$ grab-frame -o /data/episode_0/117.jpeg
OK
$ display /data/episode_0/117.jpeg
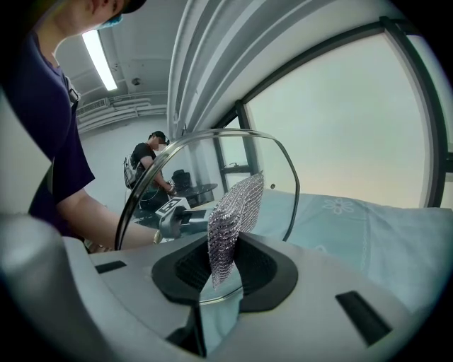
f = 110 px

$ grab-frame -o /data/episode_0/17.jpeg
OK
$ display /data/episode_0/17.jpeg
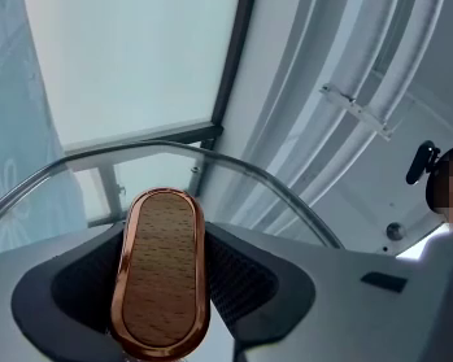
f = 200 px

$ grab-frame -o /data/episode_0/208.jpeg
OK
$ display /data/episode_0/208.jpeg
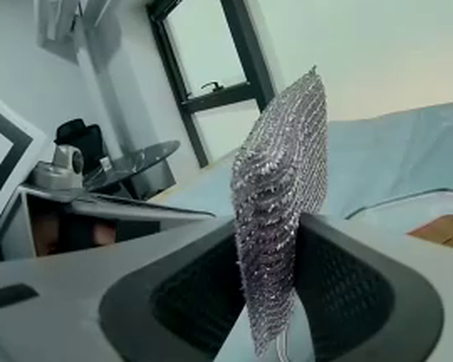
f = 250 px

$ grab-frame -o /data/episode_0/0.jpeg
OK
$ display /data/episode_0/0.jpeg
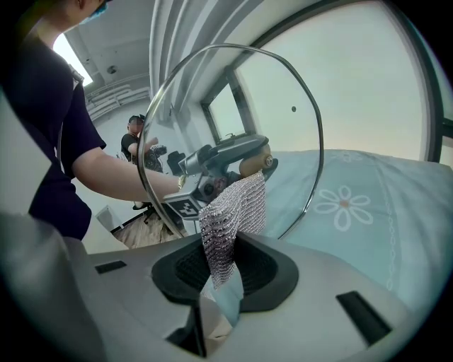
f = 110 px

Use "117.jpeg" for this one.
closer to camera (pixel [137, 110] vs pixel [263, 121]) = pixel [263, 121]
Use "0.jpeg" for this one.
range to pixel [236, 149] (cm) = 16.0
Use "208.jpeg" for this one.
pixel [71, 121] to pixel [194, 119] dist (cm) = 129.9
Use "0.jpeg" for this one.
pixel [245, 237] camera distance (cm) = 8.3
